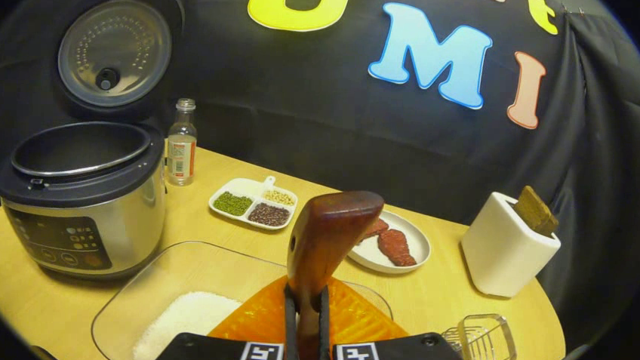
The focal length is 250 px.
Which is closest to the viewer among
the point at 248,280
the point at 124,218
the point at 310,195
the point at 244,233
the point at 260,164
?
the point at 124,218

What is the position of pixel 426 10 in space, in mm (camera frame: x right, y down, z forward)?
(337, -583, 507)

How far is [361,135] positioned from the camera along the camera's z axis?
664 mm

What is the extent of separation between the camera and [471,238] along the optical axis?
461mm

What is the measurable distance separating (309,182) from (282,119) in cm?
21.9

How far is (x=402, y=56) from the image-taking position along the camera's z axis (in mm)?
572

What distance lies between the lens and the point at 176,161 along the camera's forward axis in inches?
16.97

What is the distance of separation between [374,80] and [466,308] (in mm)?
642

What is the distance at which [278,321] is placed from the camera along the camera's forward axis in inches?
3.44

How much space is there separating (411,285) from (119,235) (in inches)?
15.89

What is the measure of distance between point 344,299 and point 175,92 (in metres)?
0.813

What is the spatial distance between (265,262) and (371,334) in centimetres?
27.9

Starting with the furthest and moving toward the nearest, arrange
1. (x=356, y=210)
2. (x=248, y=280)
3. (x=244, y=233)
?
(x=244, y=233)
(x=248, y=280)
(x=356, y=210)

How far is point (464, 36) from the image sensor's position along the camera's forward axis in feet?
1.700

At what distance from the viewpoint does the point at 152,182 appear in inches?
8.26

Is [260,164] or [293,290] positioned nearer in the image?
[293,290]

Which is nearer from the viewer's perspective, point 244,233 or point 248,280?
point 248,280

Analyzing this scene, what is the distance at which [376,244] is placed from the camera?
43.9cm

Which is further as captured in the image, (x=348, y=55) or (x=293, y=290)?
(x=348, y=55)

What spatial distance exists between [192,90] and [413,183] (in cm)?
75.8

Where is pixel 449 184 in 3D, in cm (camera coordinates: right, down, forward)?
(40.4, 1.8, 67.9)

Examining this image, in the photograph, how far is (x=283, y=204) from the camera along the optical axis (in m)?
0.484

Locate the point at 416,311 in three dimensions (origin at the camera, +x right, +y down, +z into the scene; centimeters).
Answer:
(14.3, 21.7, 28.5)
